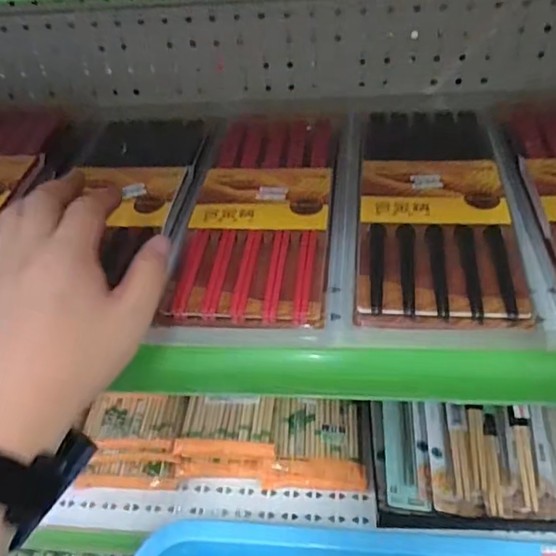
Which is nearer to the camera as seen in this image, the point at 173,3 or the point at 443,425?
the point at 173,3

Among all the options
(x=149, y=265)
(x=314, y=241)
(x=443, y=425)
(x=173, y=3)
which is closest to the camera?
(x=149, y=265)

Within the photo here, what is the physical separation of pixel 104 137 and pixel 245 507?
0.410 metres

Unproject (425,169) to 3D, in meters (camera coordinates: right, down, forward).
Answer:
(0.116, -0.086, 0.436)

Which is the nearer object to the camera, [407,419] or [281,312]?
[281,312]

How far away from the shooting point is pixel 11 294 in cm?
29.8

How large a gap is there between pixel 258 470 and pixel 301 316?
1.076 feet

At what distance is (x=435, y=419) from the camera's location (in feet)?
2.023

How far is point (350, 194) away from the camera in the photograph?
44.5 centimetres

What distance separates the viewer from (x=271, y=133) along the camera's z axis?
1.623 ft

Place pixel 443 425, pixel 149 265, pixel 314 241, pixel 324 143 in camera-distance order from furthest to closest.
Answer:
pixel 443 425
pixel 324 143
pixel 314 241
pixel 149 265

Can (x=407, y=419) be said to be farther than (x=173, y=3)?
Yes

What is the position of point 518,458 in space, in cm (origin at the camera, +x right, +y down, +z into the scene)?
(25.2, 18.9, 58.0)

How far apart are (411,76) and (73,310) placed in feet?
1.445

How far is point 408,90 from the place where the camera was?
1.913 ft

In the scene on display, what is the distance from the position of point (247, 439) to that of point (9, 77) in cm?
48.3

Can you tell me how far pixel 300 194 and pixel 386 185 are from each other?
66mm

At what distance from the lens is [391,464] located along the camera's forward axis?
585 millimetres

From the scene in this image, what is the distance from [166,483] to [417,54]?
20.92 inches

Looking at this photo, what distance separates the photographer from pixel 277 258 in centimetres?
37.9

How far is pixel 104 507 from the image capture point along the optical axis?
61.0cm

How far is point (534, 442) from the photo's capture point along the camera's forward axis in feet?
1.969

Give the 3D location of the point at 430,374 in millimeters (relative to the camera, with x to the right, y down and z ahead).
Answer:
(91, 58, 331)
